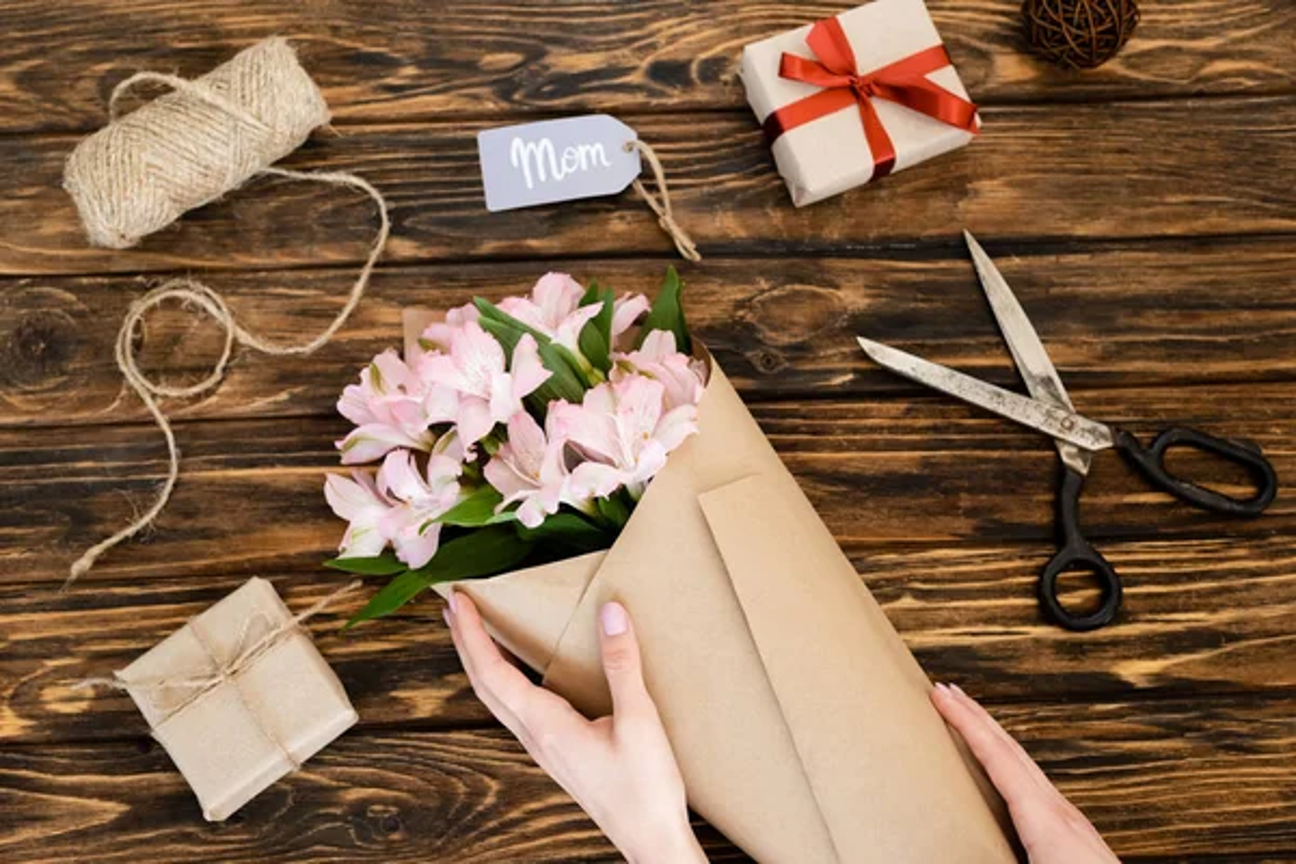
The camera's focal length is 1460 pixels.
Tell me the distance between the kraft paper gift box at 238,700 and the twine bow on gift box at 221,666.
=> Around 2.1 centimeters
Of the bouquet of pink flower at 510,433 and point 558,137, is the latter farther from the camera? Answer yes or no.
=> Yes
Is the gap between the camera and the scissors smaller than 110 centimeters? Answer yes or no.
=> Yes
What distance is point 556,201 from the camera at?
=> Around 82.4 centimeters
What depth does the camera see the red ribbon bow at 867,89 at?
=> Around 80.3 centimeters
Straight-line distance, the scissors at 1076,443 to the bouquet of pink flower at 510,433?
=> Around 33.0 centimeters
